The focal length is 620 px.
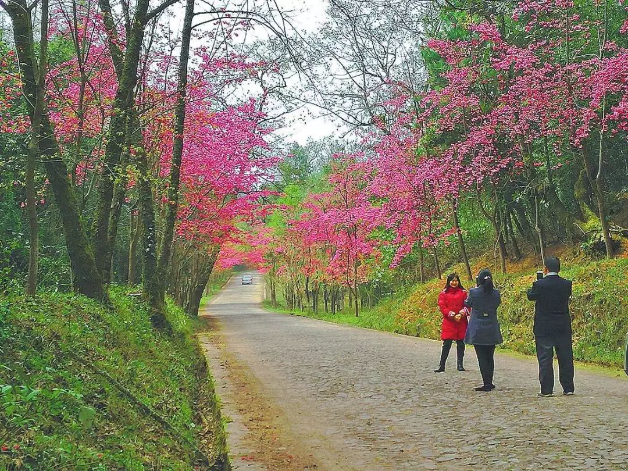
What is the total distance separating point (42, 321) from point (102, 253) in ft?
13.9

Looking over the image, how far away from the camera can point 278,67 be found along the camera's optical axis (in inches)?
456

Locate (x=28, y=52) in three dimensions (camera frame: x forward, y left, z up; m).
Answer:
(8.41, 3.88, 2.49)

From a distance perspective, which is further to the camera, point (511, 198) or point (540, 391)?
point (511, 198)

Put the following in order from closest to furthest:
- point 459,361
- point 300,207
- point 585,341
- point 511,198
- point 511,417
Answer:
point 511,417
point 459,361
point 585,341
point 511,198
point 300,207

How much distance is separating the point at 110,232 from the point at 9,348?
7121 mm

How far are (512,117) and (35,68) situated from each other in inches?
526

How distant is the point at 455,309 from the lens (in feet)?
34.7

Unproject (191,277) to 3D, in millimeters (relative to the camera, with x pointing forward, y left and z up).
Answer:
(30312, 5992, -2035)

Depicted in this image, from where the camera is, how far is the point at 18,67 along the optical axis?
902cm

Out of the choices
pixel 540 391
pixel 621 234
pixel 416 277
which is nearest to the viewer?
pixel 540 391

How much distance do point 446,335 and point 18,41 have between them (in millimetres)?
7886

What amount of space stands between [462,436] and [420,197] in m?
16.8

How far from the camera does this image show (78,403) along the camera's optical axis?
4.99 m

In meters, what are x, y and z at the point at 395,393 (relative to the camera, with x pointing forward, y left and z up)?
(9.12, -1.19, -2.33)

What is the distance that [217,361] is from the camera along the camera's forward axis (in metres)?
14.3

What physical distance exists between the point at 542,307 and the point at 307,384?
4.13 m

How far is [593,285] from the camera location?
1407cm

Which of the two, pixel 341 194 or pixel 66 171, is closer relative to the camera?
pixel 66 171

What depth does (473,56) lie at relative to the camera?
19.1 metres

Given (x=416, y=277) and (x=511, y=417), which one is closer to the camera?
(x=511, y=417)

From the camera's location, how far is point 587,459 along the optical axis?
5504 millimetres

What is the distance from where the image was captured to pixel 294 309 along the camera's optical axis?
46.0 m
